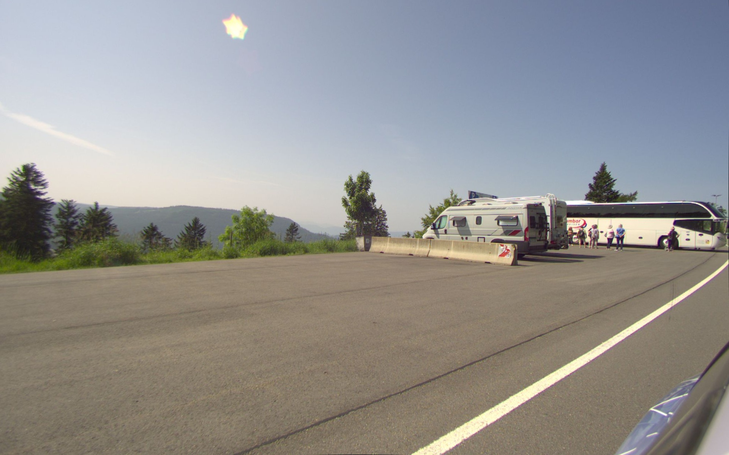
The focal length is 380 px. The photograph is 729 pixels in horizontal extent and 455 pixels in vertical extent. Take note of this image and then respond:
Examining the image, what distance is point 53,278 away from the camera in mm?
10016

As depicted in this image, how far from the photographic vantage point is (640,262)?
15831mm

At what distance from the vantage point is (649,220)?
28.0 m

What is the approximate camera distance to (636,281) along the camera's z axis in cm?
1034

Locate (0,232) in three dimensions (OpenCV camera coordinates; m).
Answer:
(-63.50, 1.69, 66.76)

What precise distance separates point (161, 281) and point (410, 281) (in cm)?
621

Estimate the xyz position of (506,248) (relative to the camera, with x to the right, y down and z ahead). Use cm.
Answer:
(583, 96, 1494)

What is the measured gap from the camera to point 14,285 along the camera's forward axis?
859 centimetres

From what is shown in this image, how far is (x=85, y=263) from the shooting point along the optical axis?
13644 mm

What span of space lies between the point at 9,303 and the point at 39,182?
259ft

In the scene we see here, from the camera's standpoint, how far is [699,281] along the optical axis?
10.6 meters

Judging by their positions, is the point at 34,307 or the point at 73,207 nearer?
the point at 34,307

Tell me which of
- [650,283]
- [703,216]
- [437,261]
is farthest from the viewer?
[703,216]

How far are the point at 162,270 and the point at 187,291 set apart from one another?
4.40 m

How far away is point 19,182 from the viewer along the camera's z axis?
64731 mm

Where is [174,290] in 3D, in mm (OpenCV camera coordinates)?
(-4012, 1407, 8152)

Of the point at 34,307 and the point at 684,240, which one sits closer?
the point at 34,307

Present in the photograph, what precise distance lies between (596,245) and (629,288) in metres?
21.2

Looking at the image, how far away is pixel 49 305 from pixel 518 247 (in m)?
15.5

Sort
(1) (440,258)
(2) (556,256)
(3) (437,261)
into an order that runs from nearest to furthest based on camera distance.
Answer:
(3) (437,261)
(1) (440,258)
(2) (556,256)

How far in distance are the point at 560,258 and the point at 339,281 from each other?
42.8 ft

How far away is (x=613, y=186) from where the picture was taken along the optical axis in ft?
192
